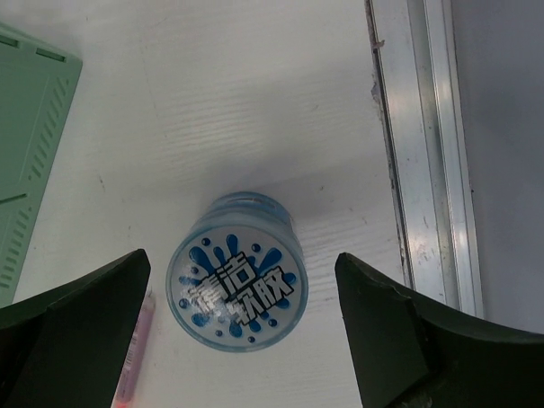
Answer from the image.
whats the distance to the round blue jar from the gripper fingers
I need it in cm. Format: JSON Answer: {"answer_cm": 1.1}
